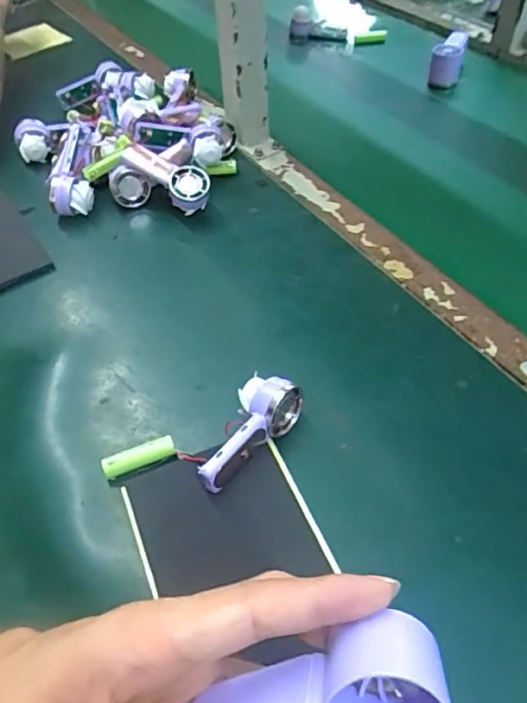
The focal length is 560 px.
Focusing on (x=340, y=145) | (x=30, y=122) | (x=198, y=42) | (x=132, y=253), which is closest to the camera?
(x=132, y=253)

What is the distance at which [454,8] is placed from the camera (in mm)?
915

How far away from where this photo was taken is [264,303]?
0.511 m

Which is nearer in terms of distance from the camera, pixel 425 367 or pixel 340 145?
pixel 425 367

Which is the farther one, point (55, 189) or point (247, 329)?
point (55, 189)

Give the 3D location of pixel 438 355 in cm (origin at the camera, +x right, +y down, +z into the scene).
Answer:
(14.1, 0.3, 45.5)

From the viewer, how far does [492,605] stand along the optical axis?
0.332m

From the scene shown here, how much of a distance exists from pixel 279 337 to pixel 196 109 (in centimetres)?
33.5

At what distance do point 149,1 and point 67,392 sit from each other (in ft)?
3.399

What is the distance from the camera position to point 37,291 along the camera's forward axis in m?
0.541

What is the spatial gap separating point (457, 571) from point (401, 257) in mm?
289

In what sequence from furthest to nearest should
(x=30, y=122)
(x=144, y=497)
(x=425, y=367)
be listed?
(x=30, y=122) > (x=425, y=367) > (x=144, y=497)

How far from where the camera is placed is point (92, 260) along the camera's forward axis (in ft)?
1.883

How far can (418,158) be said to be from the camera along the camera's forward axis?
677 mm

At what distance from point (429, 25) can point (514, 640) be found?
951 mm

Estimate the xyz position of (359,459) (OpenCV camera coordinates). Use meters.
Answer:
(0.068, 0.076, 0.397)

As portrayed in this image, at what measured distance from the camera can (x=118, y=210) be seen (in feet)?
2.043

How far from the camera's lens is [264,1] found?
3.208 ft

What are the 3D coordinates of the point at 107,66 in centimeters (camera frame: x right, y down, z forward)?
(-21.6, -39.6, 78.2)

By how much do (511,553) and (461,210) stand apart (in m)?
0.416

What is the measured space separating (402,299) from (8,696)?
0.410 m

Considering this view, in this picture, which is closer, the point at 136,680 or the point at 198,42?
the point at 136,680

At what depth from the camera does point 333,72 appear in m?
0.859
